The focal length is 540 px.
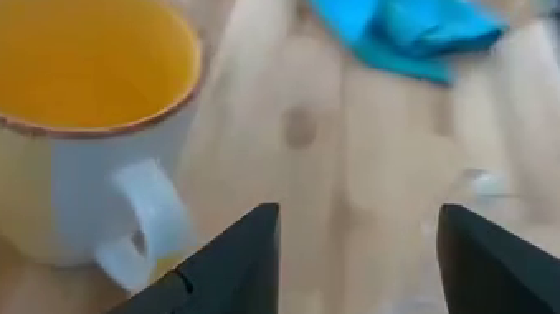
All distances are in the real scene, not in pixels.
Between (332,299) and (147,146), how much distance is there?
147mm

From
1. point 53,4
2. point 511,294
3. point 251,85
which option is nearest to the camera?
point 511,294

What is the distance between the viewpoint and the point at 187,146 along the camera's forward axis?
1.044 feet

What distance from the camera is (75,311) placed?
0.796 feet

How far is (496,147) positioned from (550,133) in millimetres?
72

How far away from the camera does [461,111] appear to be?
0.42m

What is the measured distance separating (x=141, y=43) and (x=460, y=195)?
234mm

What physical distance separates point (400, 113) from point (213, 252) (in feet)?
1.08

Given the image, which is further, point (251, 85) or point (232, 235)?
point (251, 85)

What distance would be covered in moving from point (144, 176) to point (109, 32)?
7.6cm

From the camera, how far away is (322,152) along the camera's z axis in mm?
346

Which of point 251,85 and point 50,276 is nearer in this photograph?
point 50,276

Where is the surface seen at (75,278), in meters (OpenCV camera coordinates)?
(-0.092, 0.055, 0.252)

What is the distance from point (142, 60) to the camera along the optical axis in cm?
22.5

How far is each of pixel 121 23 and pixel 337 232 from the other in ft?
0.54

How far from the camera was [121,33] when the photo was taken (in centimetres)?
22.2

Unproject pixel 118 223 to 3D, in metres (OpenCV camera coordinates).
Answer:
(-0.061, 0.025, 0.209)

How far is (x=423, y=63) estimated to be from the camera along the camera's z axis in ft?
1.44

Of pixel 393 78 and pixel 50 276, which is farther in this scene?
pixel 393 78

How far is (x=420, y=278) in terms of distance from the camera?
30.3cm

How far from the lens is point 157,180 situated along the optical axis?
180 millimetres

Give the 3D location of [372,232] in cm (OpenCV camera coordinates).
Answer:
(5.5, 4.4, 31.6)

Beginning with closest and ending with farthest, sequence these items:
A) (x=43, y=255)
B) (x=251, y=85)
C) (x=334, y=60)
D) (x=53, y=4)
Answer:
(x=53, y=4)
(x=43, y=255)
(x=251, y=85)
(x=334, y=60)
